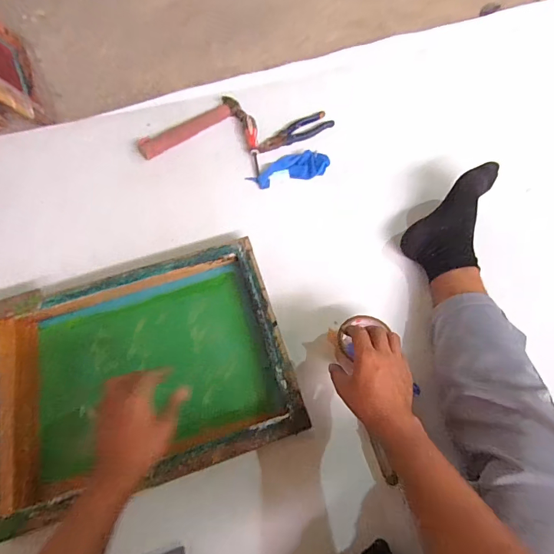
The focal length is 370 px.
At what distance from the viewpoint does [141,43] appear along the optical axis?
1094 millimetres

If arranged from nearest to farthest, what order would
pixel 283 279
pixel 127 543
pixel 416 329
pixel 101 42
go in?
1. pixel 127 543
2. pixel 416 329
3. pixel 283 279
4. pixel 101 42

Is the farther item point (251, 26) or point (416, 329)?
point (251, 26)

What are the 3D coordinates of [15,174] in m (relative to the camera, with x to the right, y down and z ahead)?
(-0.547, -0.215, 0.782)

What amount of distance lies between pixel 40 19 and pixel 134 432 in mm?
1214

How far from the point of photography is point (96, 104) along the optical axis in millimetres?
967

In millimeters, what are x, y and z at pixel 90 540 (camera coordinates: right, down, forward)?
(-196, 277, 392)

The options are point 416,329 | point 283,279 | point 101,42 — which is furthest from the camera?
point 101,42

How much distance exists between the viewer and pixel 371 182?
80.8 centimetres

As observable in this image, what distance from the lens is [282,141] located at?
0.848 meters

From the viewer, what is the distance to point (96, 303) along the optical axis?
65.3 cm

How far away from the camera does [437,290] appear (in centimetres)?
67.0

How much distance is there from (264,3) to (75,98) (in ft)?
2.090

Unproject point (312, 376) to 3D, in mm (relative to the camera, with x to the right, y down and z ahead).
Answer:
(60, 167, 630)

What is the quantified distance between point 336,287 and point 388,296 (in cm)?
9.7

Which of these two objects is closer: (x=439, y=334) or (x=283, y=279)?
(x=439, y=334)

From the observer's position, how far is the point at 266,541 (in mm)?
519

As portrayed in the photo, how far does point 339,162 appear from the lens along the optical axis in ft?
2.712

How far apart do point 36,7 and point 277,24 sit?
0.707 m

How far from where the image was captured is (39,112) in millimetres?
878

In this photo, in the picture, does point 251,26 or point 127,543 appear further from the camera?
point 251,26

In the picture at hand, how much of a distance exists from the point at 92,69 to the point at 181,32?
29.2 cm

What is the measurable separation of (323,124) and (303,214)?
9.46 inches
